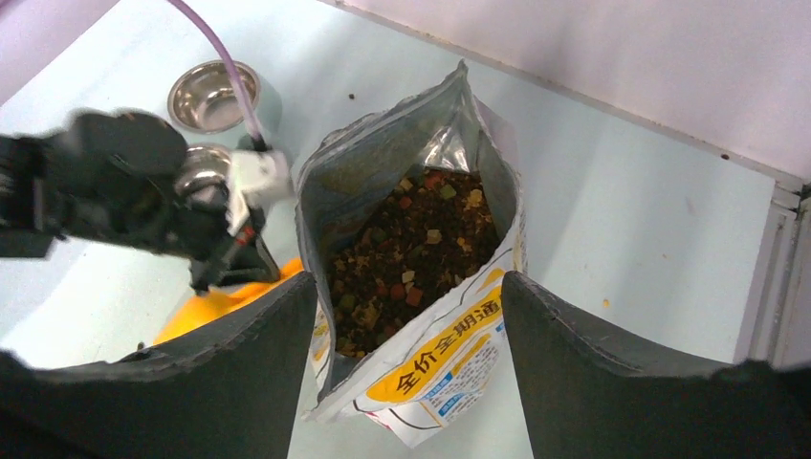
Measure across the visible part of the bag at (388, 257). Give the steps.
Actual span ≈ 13.6 cm
Edge pixels: (302, 262), (524, 250)
Apparent span = √((524 - 302)² + (262 - 250)²) = 222 px
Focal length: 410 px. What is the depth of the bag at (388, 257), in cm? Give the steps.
Distance from the camera = focal length · actual span / apparent span = 410 · 13.6 / 222 = 25.1 cm
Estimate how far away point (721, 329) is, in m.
0.499
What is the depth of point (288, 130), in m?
0.623
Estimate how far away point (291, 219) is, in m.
0.575
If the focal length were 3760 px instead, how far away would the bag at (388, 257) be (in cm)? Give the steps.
Distance from the camera = focal length · actual span / apparent span = 3760 · 13.6 / 222 = 230.3 cm
